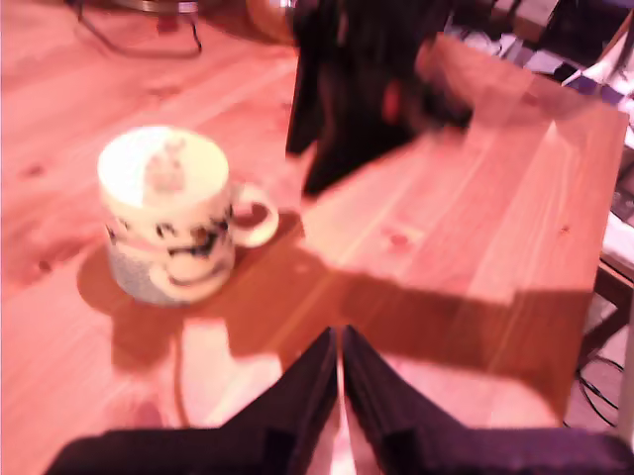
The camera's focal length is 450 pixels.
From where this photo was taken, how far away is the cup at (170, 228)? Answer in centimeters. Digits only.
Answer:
24.4
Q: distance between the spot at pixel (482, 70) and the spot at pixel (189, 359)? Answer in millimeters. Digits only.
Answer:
545
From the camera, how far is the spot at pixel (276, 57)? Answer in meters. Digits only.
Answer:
0.530
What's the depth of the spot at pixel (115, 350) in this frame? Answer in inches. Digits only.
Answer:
10.4
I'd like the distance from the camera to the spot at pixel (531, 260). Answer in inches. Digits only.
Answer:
15.0
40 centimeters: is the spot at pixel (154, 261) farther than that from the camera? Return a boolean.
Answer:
False
